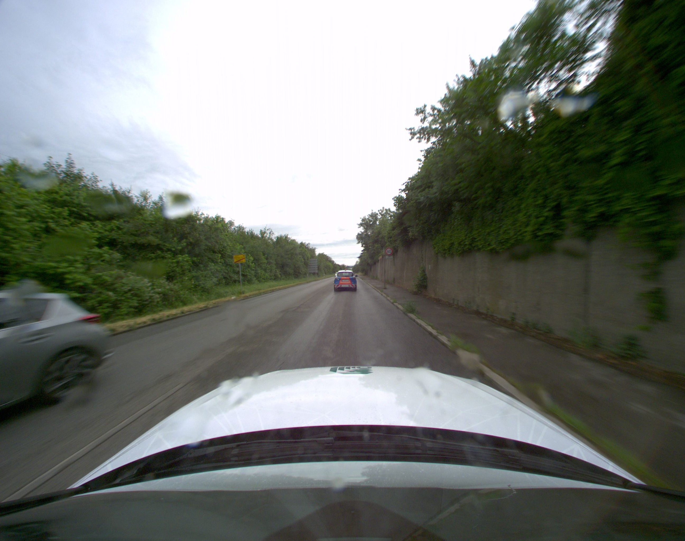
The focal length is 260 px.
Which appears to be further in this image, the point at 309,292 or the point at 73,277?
the point at 309,292

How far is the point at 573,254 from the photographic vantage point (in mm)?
4875

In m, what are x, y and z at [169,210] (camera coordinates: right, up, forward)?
(-10.82, 3.53, 15.62)

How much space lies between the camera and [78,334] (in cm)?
348

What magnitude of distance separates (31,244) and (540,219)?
15134 millimetres

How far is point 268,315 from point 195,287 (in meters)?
9.53

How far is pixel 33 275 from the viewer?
8089 millimetres

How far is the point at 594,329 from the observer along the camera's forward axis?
437 centimetres

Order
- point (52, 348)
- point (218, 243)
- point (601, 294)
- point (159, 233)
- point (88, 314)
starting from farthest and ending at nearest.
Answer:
point (218, 243)
point (159, 233)
point (601, 294)
point (88, 314)
point (52, 348)

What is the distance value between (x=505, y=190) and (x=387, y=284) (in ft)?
61.3

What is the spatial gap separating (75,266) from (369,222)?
40663 millimetres

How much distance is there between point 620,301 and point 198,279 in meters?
18.3

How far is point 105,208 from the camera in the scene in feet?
54.9

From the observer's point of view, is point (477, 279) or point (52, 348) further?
point (477, 279)

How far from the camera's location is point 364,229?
48077mm

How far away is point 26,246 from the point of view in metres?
8.53

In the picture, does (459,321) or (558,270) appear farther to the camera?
(459,321)

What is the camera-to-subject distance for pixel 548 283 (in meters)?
5.45

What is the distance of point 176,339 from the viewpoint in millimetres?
6230

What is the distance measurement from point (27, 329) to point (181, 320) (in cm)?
691

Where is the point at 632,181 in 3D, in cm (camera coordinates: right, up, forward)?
(404, 123, 363)

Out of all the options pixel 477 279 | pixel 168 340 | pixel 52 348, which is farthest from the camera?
pixel 477 279

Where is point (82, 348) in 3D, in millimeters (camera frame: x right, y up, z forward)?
(-3586, -1055, 3467)
